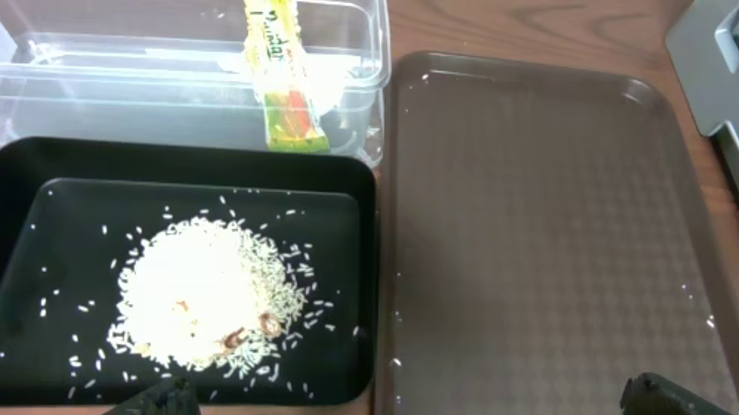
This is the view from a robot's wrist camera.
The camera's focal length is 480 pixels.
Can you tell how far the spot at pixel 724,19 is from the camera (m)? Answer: 0.466 meters
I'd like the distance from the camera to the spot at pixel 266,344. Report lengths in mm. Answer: 342 millimeters
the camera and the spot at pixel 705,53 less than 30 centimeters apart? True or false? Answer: false
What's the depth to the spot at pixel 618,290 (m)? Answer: 0.384 meters
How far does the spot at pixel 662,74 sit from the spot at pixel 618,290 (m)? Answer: 0.289 meters
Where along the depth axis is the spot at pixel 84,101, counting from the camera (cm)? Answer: 37.1 centimeters
